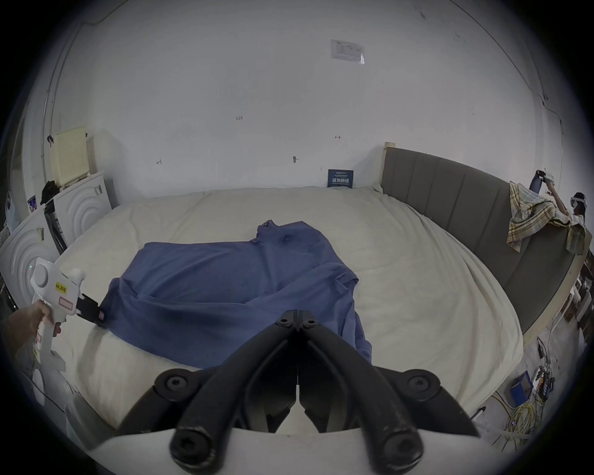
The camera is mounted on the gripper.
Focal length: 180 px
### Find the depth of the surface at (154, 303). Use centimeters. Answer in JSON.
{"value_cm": 28.6}

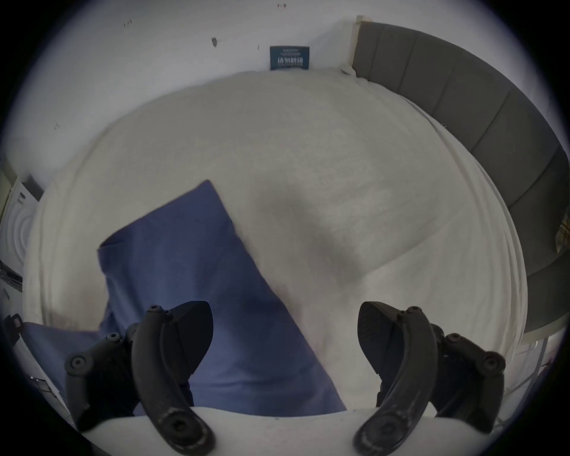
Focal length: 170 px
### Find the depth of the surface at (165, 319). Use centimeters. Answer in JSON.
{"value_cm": 6.0}

